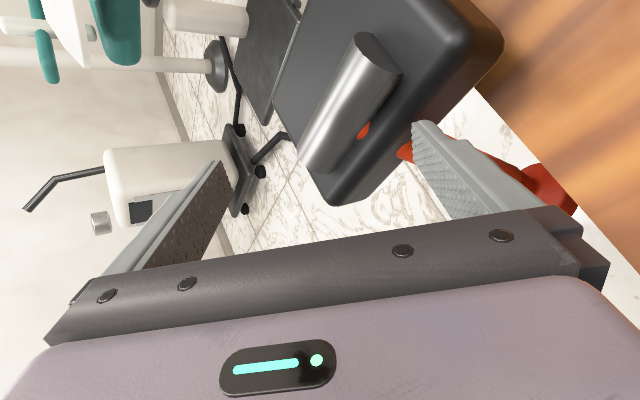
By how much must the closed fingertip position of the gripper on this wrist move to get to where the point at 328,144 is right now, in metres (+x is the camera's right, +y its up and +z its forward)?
(0.007, 0.013, 0.023)

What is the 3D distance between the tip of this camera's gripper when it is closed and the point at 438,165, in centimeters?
7.2

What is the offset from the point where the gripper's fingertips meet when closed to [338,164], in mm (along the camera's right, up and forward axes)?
(15, 3, 45)

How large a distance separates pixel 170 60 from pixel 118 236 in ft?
5.307

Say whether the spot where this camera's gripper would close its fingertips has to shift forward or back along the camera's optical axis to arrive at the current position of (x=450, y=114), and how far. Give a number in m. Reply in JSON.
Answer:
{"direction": "forward", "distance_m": 0.846}

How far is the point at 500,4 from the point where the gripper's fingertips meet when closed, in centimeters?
14.9

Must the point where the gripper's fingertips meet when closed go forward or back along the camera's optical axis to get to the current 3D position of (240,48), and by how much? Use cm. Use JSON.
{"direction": "forward", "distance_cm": 116.5}

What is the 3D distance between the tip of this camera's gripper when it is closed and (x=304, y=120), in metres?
0.082

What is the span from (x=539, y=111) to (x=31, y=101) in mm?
4368

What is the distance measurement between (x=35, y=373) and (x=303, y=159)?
183 millimetres

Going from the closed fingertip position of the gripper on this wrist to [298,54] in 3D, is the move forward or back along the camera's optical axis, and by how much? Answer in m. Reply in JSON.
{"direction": "forward", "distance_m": 0.060}

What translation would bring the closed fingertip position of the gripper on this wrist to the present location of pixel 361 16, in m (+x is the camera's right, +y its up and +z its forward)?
(0.026, 0.086, 0.002)

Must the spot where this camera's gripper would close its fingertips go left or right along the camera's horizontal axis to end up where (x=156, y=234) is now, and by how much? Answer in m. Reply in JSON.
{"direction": "left", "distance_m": 0.061}

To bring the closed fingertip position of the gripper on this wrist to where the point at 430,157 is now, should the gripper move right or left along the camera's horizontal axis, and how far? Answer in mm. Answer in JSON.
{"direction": "right", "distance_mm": 53}

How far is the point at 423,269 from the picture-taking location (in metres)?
0.063

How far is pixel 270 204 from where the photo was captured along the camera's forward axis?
2.256m

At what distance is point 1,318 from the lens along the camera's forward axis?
2.211 m

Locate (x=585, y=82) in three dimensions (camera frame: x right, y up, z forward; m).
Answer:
(0.142, 0.063, 0.168)

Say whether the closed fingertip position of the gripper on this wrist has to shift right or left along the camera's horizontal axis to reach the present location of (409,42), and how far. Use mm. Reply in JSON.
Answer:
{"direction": "right", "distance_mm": 49}

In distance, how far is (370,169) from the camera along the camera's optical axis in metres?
0.218
